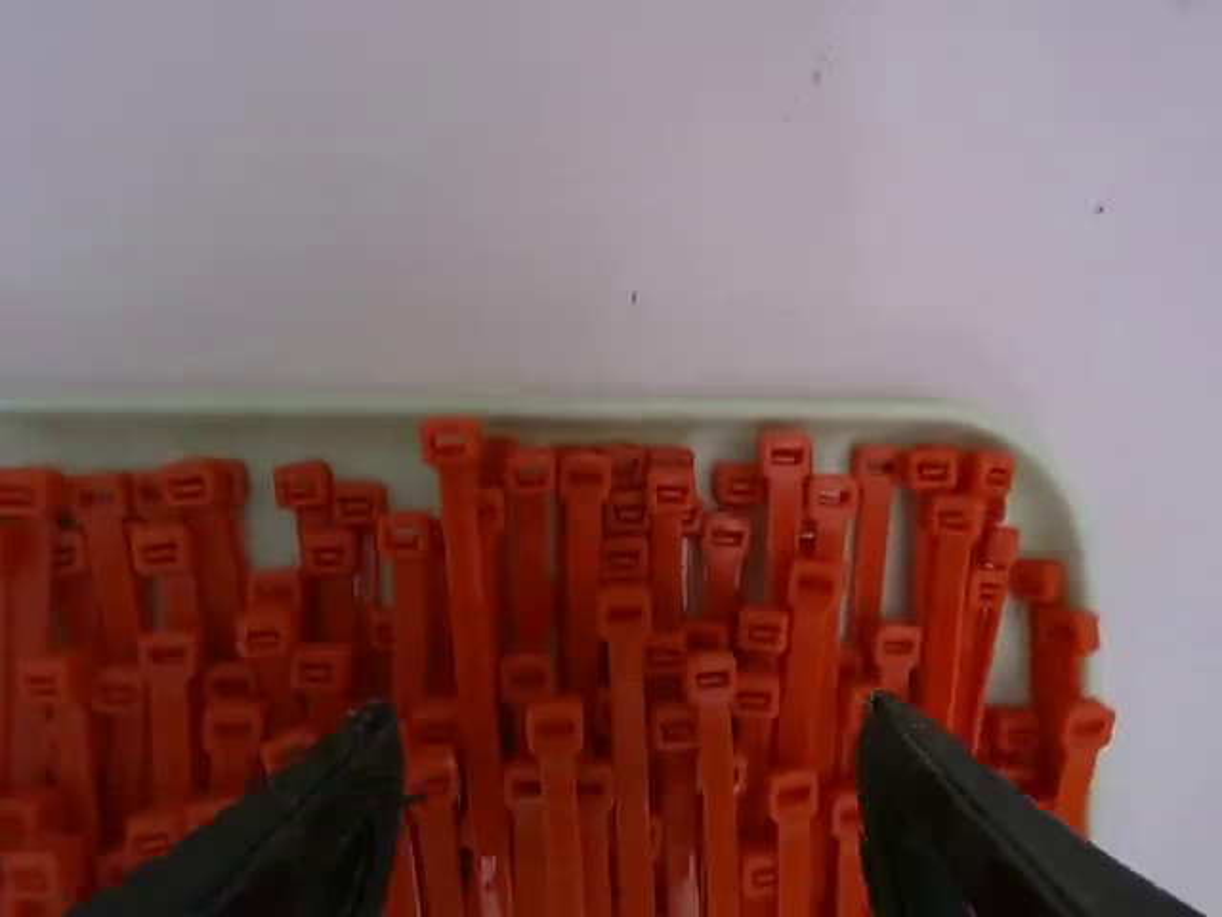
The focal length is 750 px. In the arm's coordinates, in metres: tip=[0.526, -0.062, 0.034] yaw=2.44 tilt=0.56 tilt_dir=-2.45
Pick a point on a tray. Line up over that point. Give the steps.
Tray: pixel (251, 430)
Where the gripper would land: (608, 681)
Offset right in the picture ≈ -0.064 m
Offset up in the picture ≈ 0.045 m
Picture right, in the arm's axes = (cos(yaw), sin(yaw)) = (cos(2.44), sin(2.44)) = (-0.764, 0.645)
Picture up, in the arm's axes = (-sin(yaw), cos(yaw)) = (-0.645, -0.764)
Move = offset right · picture right + offset up · picture up = -0.064 · (-0.764, 0.645) + 0.045 · (-0.645, -0.764) = (0.020, -0.076) m
New position = tip + move = (0.526, -0.062) + (0.020, -0.076) = (0.546, -0.138) m
Length of the move = √(0.020² + (-0.076)²) = 0.079 m
Lined up already (within 0.02 m)? 0.079 ≥ 0.02, so no
